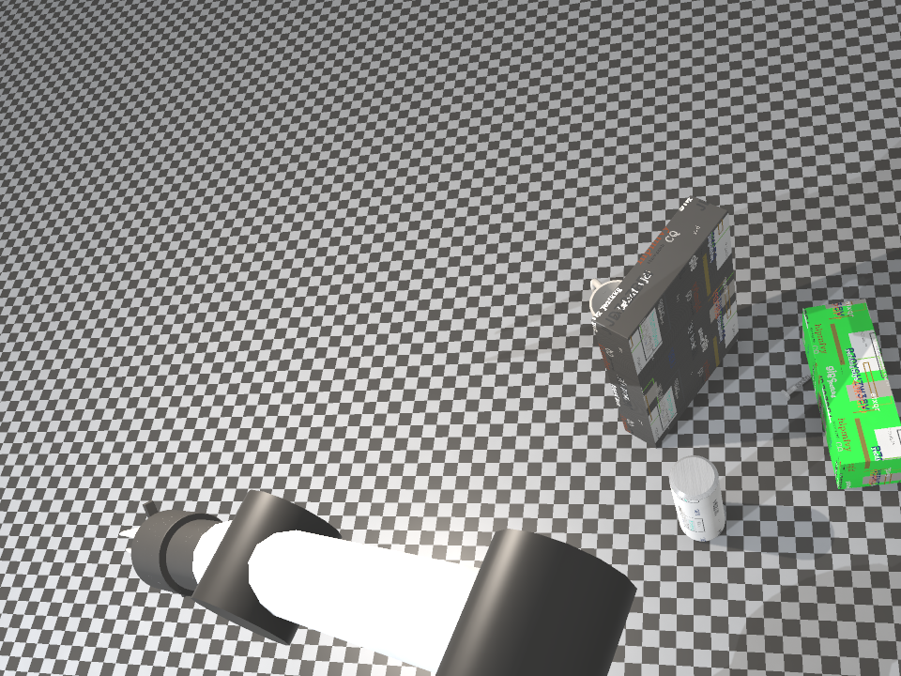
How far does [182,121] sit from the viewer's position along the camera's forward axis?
1.87m

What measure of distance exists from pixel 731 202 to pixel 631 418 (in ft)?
1.30

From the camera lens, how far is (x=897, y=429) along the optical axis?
1.09m

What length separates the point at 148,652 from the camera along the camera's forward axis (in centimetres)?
129.6

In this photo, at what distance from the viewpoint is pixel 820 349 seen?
1172 mm

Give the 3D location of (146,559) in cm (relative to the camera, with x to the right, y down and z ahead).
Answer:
(-28.0, 20.4, 90.5)

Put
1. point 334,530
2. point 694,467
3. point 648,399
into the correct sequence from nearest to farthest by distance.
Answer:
point 334,530 → point 694,467 → point 648,399

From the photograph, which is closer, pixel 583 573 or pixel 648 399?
pixel 583 573

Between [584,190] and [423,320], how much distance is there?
1.046ft

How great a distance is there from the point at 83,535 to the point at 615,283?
33.16 inches

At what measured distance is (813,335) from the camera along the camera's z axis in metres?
1.18

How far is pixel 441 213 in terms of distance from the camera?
1557 mm

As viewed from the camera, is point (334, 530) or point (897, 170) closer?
point (334, 530)

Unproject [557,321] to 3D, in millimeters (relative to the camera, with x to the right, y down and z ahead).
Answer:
(151, -23, 1387)

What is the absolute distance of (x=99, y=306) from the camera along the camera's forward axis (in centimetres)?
166.8

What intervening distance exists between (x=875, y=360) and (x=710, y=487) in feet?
0.89

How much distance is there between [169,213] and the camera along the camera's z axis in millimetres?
1741
